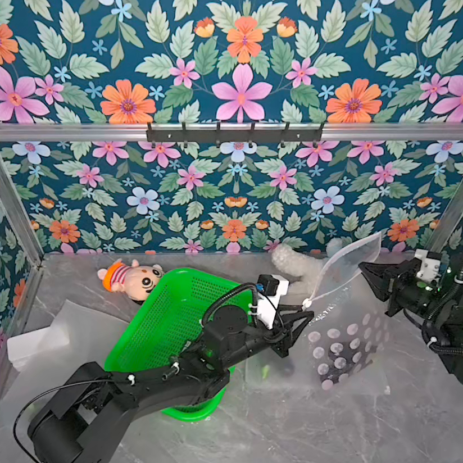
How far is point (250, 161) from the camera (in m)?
1.035
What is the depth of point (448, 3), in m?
0.766
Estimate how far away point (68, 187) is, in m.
1.078
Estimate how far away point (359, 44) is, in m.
0.816
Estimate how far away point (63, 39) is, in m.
0.809
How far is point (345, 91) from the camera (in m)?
0.893
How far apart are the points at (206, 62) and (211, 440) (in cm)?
79.0
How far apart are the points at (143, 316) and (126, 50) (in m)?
0.564
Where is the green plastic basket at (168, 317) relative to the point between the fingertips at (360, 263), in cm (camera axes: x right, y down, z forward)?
-39.9, 11.8, 26.7
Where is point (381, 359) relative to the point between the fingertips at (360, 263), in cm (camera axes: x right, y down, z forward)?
11.5, 21.4, 17.9
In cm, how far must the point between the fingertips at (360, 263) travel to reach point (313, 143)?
32.7
